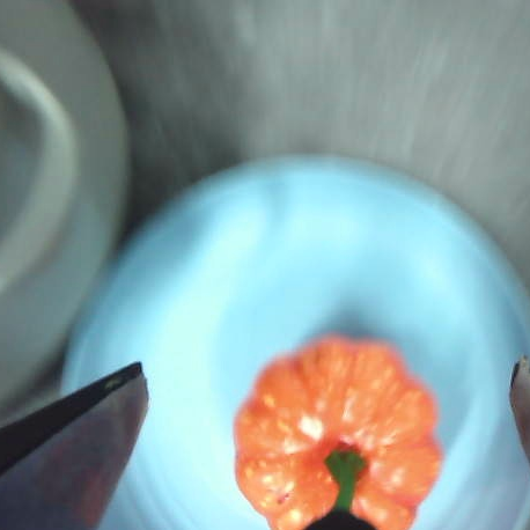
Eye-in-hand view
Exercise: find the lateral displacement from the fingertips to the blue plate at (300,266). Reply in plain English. Centering the tool tip on the blue plate at (300,266) calls for a sideways translation of 1.5 cm to the left.
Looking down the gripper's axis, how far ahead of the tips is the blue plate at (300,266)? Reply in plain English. The forward offset of the blue plate at (300,266) from the gripper's fingertips along the gripper's pointing direction is 12.3 cm.
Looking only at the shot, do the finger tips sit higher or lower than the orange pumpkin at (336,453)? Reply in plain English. The finger tips are higher in the shot.
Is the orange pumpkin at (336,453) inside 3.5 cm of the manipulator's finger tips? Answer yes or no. No.
